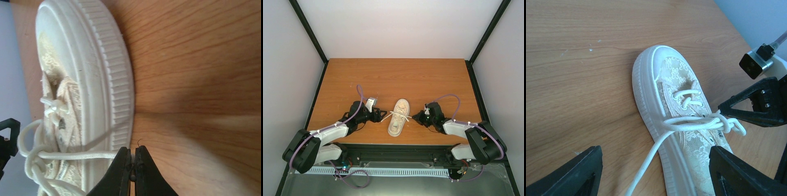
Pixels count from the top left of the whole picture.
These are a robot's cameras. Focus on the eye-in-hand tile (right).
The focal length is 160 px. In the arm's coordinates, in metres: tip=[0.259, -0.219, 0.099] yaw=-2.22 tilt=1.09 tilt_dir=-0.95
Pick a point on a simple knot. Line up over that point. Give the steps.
Simple knot: pixel (723, 122)
Spot straight below the gripper: (612, 175)
Error right in the image ≈ 0.090 m
Error up in the image ≈ 0.048 m
Image right, in the arm's axes = (cos(yaw), sin(yaw)) = (cos(-2.22), sin(-2.22)) = (-0.605, -0.797)
Image up, in the arm's axes = (-sin(yaw), cos(yaw)) = (0.797, -0.605)
Move = error right × image right + error up × image up = 0.090 × (-0.605, -0.797) + 0.048 × (0.797, -0.605) = (-0.016, -0.101) m
Target = tip + move = (0.259, -0.219) + (-0.016, -0.101) = (0.243, -0.320) m
Length of the move = √((-0.016)² + (-0.101)²) = 0.102 m
Lined up before moving (within 0.02 m)? 0.102 ≥ 0.02, so no
